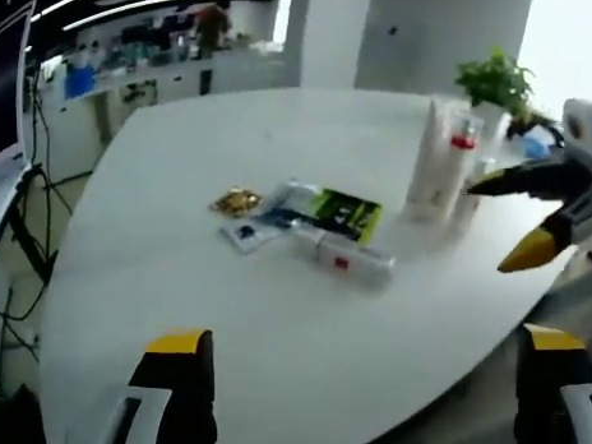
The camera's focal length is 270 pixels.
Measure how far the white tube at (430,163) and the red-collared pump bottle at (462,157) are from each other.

5.5 cm.

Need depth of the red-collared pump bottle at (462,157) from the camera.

31.4 cm.

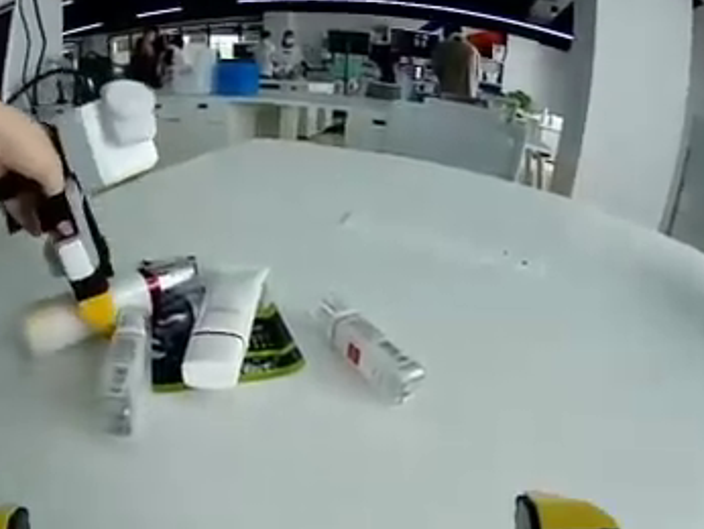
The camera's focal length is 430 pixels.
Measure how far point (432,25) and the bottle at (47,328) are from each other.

600.9 cm.

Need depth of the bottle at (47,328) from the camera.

27.3 cm.

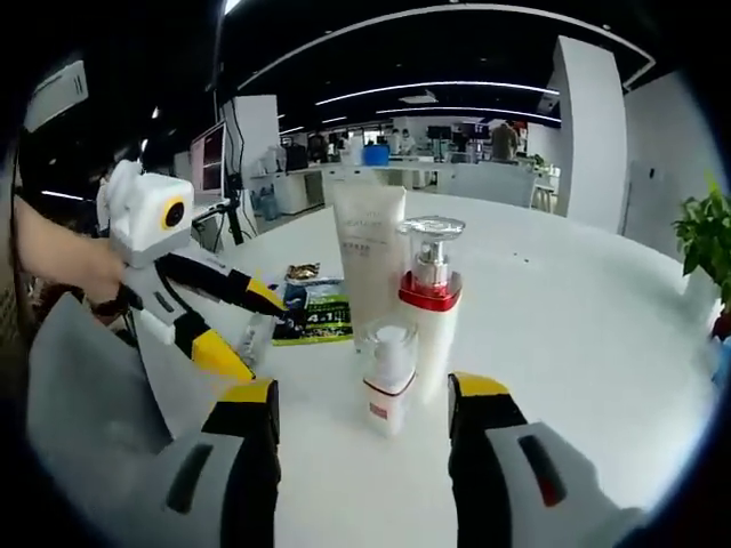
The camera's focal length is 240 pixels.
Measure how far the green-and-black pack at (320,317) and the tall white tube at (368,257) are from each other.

17.9 cm.

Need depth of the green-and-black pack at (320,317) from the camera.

32.3 cm.

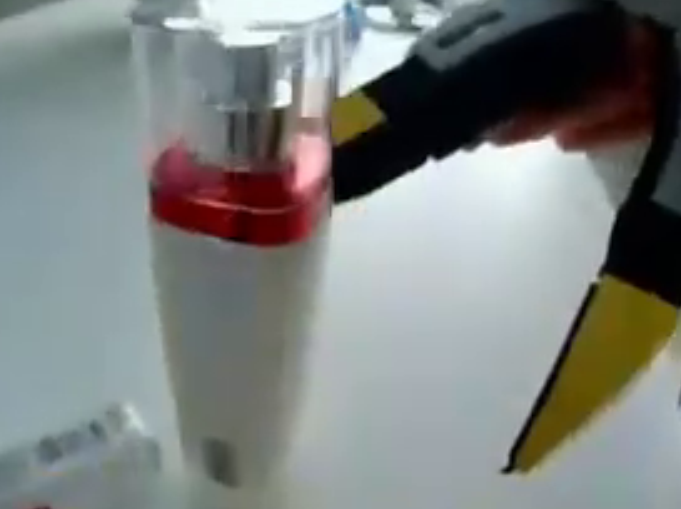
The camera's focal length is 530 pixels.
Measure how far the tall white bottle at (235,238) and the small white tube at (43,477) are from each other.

11.3 cm.

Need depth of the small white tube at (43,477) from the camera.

14.5 cm.

